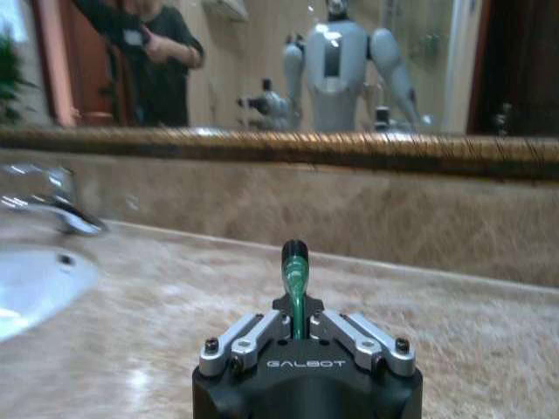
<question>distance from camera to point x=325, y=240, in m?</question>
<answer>0.559 m.</answer>
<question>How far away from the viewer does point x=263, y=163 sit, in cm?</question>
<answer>57.4 cm.</answer>
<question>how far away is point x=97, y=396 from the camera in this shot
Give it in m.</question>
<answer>0.291 m.</answer>
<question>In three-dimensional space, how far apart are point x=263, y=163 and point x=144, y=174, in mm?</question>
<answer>304 mm.</answer>
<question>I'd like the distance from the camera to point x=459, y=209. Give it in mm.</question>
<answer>488 mm.</answer>
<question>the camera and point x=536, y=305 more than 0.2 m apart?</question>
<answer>Yes.</answer>
